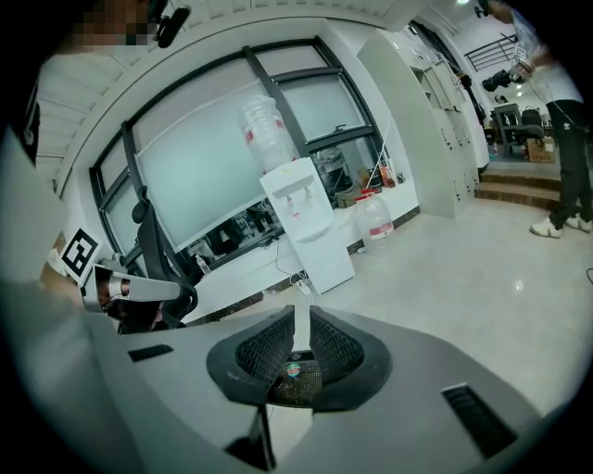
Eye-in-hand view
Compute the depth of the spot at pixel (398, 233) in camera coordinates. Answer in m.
around 1.135 m
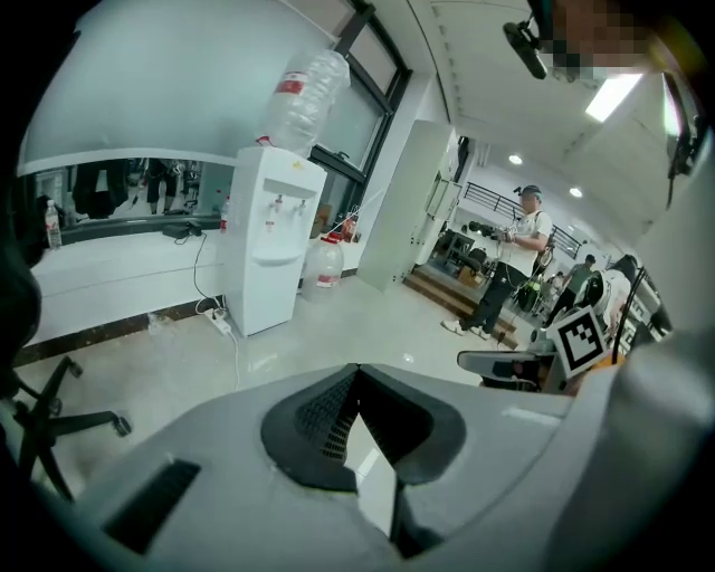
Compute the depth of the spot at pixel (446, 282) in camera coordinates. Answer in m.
around 2.378 m
